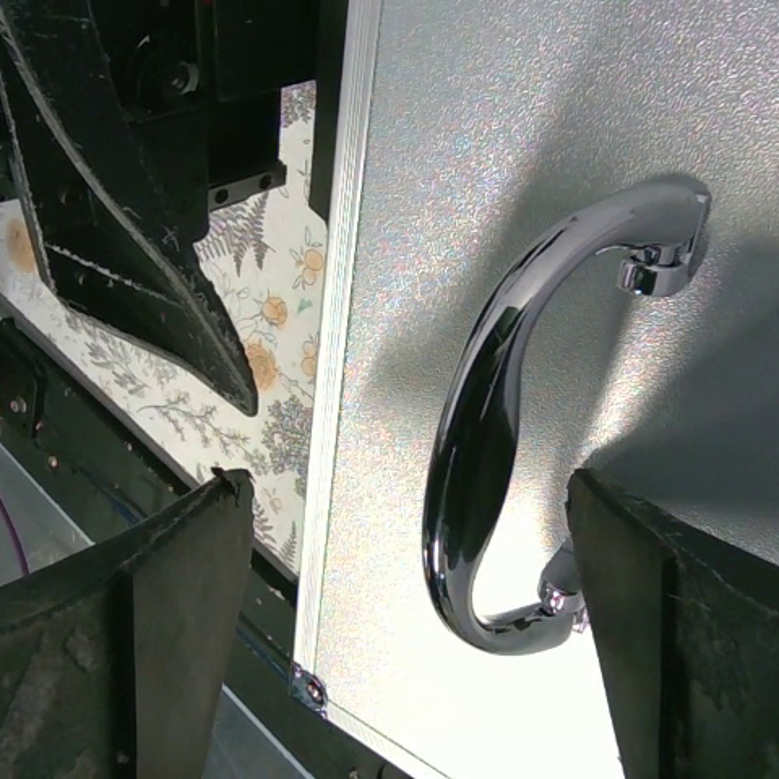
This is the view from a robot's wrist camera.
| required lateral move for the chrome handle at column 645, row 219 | right |
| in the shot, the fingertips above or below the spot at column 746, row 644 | above |
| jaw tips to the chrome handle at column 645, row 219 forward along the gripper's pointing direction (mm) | 16 |
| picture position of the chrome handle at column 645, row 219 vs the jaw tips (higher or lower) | higher |
